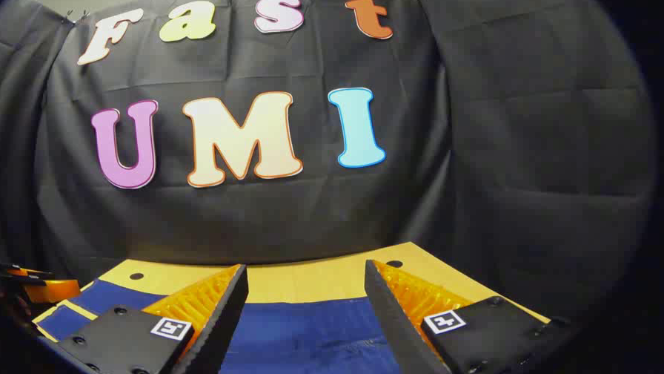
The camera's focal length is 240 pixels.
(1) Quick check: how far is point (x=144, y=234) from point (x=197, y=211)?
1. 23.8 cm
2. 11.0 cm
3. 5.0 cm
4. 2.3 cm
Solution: 1
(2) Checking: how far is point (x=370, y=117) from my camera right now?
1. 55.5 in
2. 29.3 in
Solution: 2
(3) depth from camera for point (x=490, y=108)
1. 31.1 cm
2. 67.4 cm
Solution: 2
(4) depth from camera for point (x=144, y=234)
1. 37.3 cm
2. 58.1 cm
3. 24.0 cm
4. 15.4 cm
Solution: 2
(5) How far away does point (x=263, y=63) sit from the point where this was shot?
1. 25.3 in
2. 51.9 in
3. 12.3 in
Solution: 1
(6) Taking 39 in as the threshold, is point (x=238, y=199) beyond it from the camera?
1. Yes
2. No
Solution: 2
